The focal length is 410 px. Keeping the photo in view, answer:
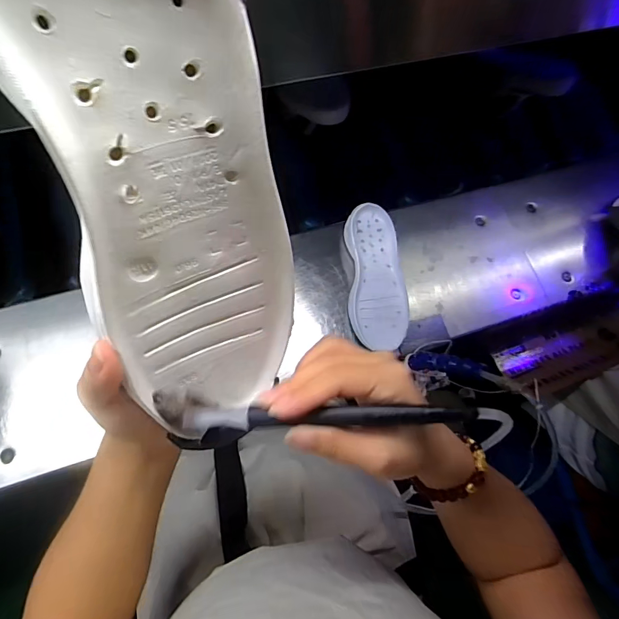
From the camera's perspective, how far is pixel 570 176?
2.389 ft

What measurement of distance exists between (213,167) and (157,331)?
88mm

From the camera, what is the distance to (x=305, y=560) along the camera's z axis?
12.07 inches

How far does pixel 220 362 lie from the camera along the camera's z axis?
0.251 m

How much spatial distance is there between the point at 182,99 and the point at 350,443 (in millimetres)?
182

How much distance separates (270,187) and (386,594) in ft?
0.902

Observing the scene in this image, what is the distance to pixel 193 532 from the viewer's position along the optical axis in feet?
1.325

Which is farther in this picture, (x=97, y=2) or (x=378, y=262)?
(x=378, y=262)

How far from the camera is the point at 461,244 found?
659mm

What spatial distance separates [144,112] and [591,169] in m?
0.803

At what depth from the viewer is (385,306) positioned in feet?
1.979

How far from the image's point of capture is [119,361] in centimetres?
19.6

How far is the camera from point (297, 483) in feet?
1.445

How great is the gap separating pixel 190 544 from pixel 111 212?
1.139ft

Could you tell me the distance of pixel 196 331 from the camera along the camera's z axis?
0.233 meters

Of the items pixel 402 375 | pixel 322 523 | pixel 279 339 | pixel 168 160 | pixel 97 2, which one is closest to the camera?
pixel 97 2

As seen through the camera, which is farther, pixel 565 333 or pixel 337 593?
pixel 565 333

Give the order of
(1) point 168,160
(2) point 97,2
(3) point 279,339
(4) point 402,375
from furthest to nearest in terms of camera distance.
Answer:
1. (3) point 279,339
2. (4) point 402,375
3. (1) point 168,160
4. (2) point 97,2

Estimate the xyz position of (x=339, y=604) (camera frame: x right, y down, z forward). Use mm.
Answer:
(19, 190, 264)

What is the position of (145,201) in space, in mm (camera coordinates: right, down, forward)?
(-72, -47, 180)

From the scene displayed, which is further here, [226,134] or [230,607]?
[230,607]

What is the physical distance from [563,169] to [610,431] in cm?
45.8

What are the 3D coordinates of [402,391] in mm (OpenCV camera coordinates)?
(51, 45, 225)
